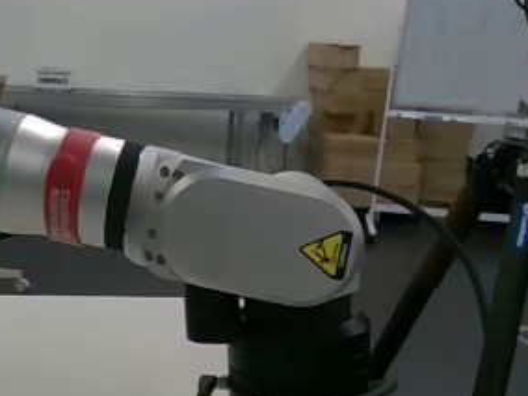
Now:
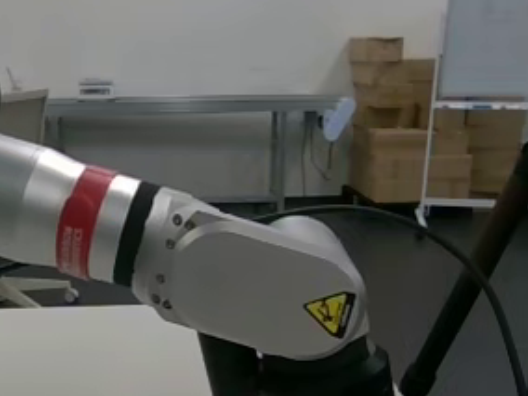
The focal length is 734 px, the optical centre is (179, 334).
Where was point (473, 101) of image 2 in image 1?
[424, 111]
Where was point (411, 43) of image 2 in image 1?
[367, 52]
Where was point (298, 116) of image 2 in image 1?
[255, 116]
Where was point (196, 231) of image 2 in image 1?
moved
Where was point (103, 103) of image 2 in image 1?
[61, 92]
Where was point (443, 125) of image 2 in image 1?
[395, 134]
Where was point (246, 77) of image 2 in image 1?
[205, 75]
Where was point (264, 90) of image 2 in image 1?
[223, 89]
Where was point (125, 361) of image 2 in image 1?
[83, 352]
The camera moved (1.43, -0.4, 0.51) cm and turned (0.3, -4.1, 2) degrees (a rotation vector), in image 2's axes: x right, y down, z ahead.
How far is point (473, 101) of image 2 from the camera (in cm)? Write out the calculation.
Same point in image 1: (424, 111)
Lens distortion: small
Without the rotation = (424, 111) rotated by (-0.3, 4.1, -2) degrees = (475, 100)
Disparity in x = 475 - 473 = 2 px, too small to triangulate
Estimated depth ≈ 445.0 cm
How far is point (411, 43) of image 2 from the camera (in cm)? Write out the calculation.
Same point in image 1: (367, 52)
Lens distortion: small
Without the rotation = (367, 52) rotated by (-0.3, 4.1, -2) degrees = (413, 43)
Disparity in x = 413 - 411 = 2 px, too small to triangulate
Estimated depth ≈ 494.3 cm
